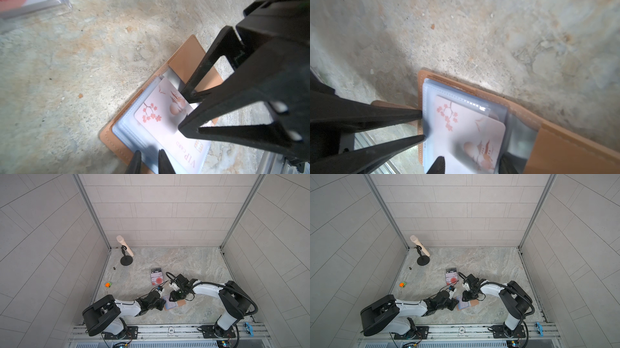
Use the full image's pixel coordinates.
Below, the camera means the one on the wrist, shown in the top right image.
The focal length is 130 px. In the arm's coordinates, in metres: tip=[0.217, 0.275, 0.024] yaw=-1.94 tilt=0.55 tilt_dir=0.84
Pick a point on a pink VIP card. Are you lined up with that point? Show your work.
Pink VIP card: pixel (463, 125)
Spot straight below the gripper: (475, 155)
Error right in the picture ≈ -0.011 m
Error up in the picture ≈ 0.021 m
Picture right, in the arm's axes = (cos(yaw), sin(yaw)) = (cos(-1.94), sin(-1.94)) = (-0.361, -0.933)
Picture up, in the arm's axes = (-sin(yaw), cos(yaw)) = (0.933, -0.361)
Move = error right × picture right + error up × picture up = -0.011 × (-0.361, -0.933) + 0.021 × (0.933, -0.361) = (0.024, 0.003) m
New position = tip + move = (0.217, 0.275) + (0.024, 0.003) = (0.241, 0.278) m
Distance to move = √(0.024² + 0.003²) = 0.024 m
Lined up (within 0.02 m)? 0.024 ≥ 0.02, so no
